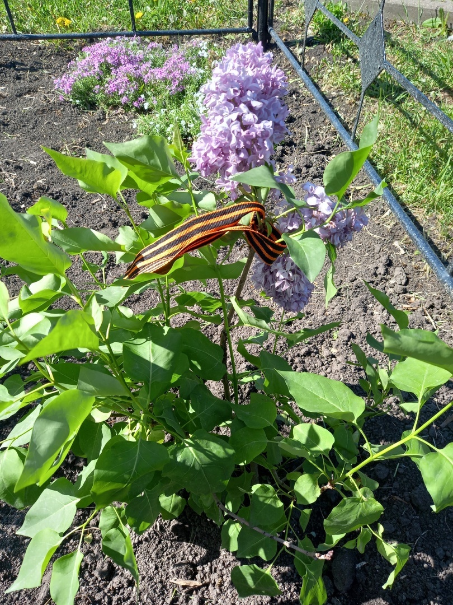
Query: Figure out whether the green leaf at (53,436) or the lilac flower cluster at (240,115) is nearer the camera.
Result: The green leaf.
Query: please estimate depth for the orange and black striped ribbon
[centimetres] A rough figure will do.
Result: 66 cm.
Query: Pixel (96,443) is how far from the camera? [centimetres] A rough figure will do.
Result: 75 cm.
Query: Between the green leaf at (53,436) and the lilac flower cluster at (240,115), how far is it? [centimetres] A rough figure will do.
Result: 36 cm.
